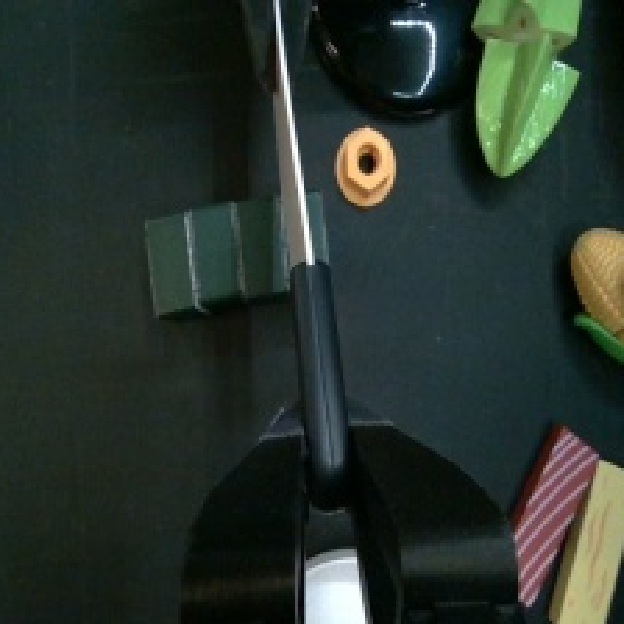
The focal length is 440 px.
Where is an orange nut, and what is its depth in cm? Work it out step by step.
Position in the image: (366, 160)
Edge pixels: (338, 168), (394, 168)
Size in pixels = 394 - 338 = 56 px
True size ≈ 3.0 cm
Depth = focal length × true size / size in pixels = 440 × 3.0 / 56 = 23.6 cm
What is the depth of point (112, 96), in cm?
24.3
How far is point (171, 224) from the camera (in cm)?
20.5
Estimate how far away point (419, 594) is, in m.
0.071
